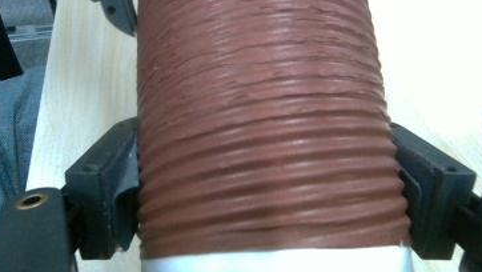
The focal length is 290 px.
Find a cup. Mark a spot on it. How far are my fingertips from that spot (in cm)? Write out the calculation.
Where the fingertips would meet: pixel (249, 130), depth: about 11.2 cm
Cup: pixel (258, 119), depth: about 5.5 cm
Forward = object depth - fingertip depth = 5.5 - 11.2 = -5.7 cm
Right of the fingertips: about -0.3 cm
Down from the fingertips: about -0.5 cm
Distance = sqrt(forward^2 + right^2 + down^2) = sqrt((-5.7)^2 + (-0.3)^2 + (-0.5)^2) = 5.7 cm
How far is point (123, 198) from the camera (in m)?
0.067
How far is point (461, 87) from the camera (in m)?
0.235
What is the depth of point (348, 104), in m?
0.060
